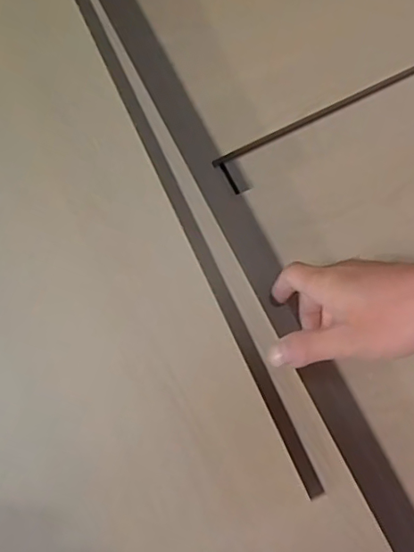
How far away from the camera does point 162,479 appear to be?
0.390m

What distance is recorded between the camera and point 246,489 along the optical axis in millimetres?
392

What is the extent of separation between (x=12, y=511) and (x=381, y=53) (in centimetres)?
52.1

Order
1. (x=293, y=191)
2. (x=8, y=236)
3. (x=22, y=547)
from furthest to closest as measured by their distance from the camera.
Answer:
(x=293, y=191) → (x=8, y=236) → (x=22, y=547)

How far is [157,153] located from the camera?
0.428 m

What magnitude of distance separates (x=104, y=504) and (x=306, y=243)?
0.277m

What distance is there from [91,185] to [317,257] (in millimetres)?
215

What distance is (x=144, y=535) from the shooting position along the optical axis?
380mm

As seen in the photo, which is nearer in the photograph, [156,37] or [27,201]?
[27,201]

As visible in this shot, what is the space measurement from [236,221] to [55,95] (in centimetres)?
19.3

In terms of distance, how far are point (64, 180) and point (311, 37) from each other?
297 millimetres

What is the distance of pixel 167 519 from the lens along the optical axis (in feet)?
1.259

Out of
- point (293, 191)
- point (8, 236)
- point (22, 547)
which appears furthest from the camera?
point (293, 191)

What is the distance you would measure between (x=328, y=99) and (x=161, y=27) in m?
0.183

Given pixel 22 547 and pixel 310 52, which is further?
pixel 310 52

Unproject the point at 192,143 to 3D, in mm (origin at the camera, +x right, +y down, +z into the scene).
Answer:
(-13, -128, 484)

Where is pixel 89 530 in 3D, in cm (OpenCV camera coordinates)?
(-8.2, 17.8, 37.6)

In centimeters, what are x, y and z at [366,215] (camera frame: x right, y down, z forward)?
(15.4, -6.0, 48.8)

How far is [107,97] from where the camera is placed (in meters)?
0.431

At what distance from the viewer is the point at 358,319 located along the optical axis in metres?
0.339

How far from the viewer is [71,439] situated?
38.7 centimetres

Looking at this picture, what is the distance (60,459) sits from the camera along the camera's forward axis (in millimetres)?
383
